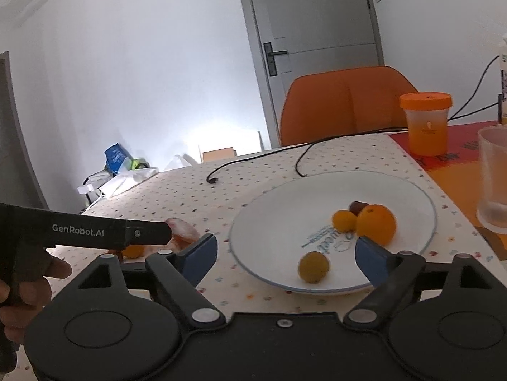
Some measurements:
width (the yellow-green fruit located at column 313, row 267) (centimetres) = 2.8
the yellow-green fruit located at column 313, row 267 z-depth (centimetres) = 20.9
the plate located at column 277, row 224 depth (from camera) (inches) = 11.9
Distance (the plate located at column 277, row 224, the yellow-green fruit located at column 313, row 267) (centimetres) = 10.1
